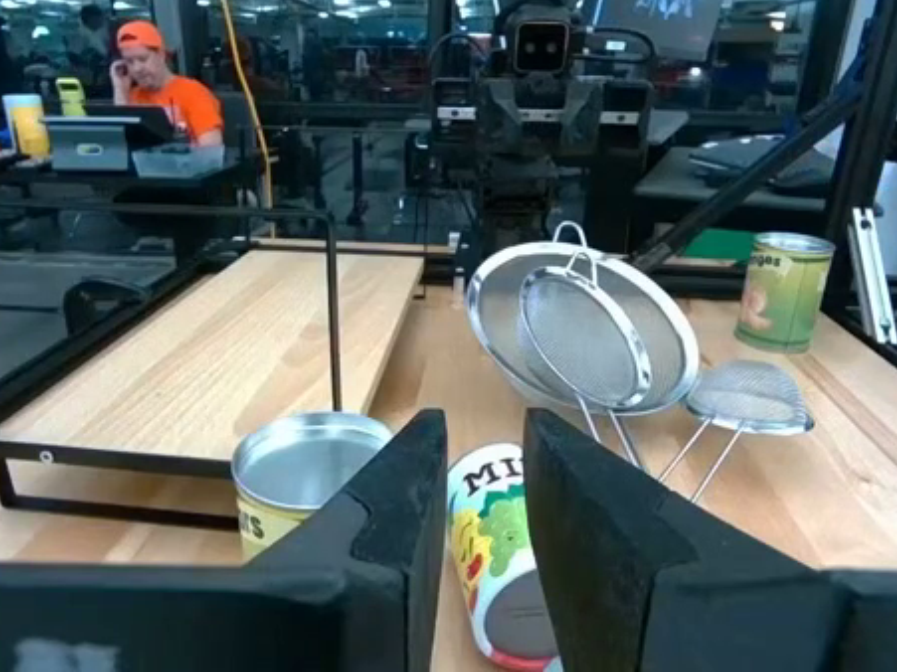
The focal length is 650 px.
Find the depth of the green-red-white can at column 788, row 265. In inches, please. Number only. 22.4
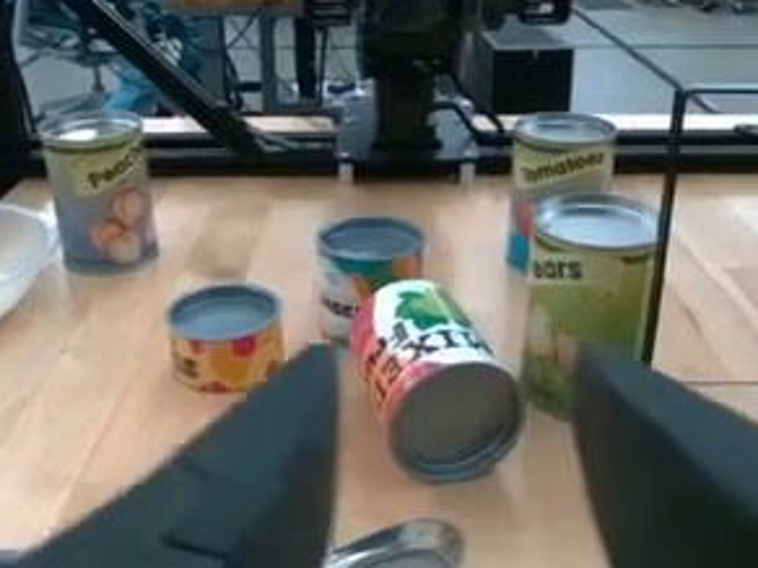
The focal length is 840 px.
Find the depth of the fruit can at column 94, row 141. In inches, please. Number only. 21.3
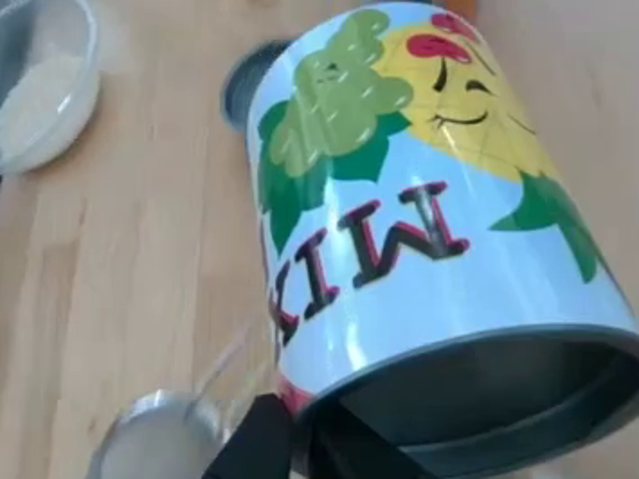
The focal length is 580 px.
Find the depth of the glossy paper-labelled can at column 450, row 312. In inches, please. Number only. 3.3
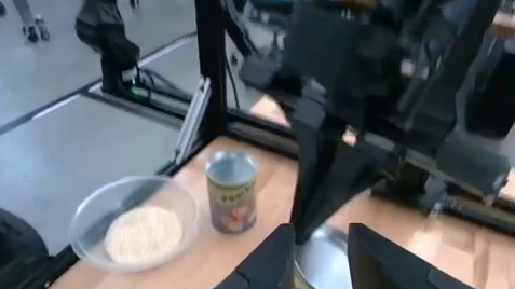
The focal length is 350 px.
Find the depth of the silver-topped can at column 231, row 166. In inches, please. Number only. 17.9
